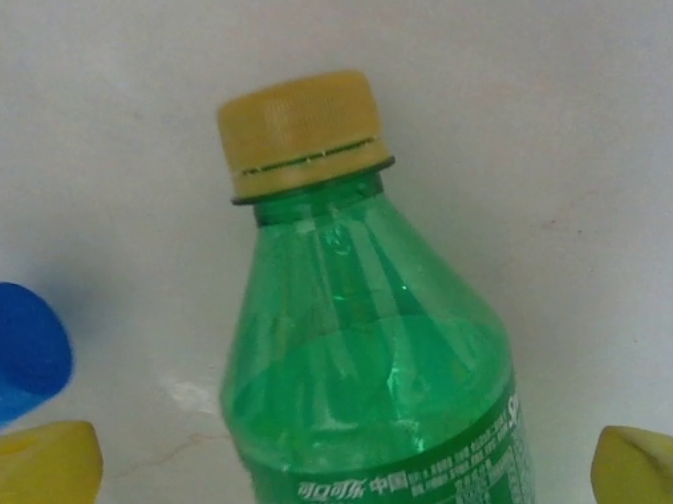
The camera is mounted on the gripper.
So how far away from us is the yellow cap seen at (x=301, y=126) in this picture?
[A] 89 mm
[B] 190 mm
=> A
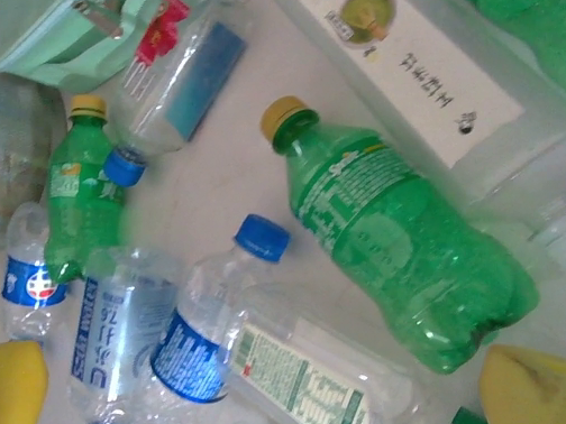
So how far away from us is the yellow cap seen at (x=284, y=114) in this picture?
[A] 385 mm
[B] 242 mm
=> B
